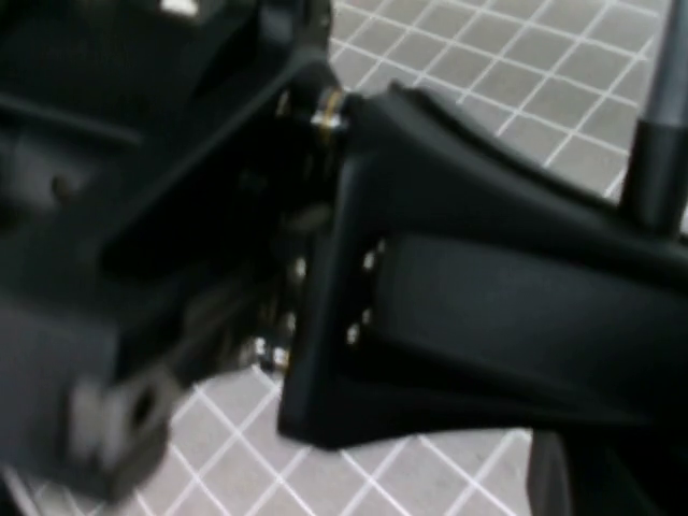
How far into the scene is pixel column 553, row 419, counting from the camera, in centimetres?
about 9.4 centimetres
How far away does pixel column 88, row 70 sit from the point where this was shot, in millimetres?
about 96 millimetres
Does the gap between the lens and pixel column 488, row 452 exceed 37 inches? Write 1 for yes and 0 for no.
0
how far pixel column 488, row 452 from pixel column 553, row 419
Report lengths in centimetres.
about 32.0 centimetres
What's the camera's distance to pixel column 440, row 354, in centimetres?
about 9.4 centimetres
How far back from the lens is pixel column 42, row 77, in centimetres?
about 9.5 centimetres
